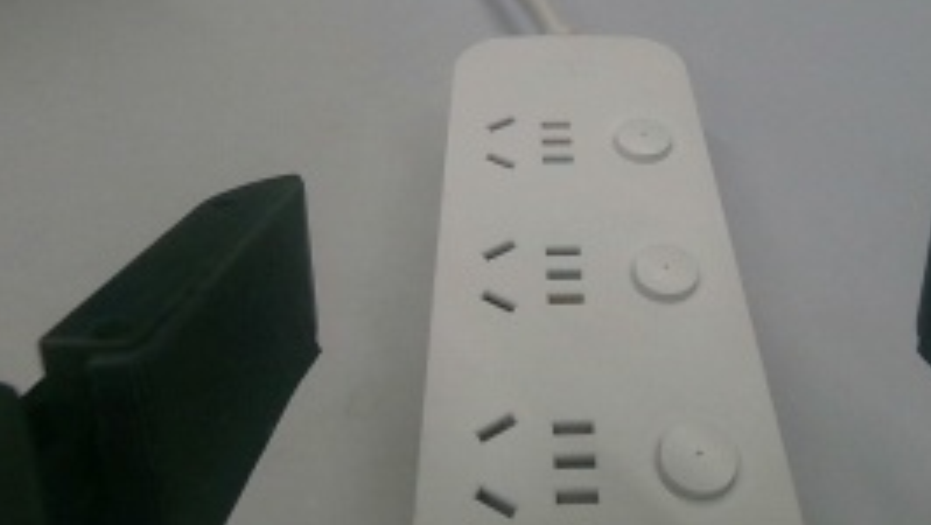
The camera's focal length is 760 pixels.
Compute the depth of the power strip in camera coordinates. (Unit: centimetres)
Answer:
13.7
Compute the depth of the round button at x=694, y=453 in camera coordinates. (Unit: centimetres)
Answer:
13.8
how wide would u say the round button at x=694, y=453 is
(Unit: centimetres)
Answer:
1.5
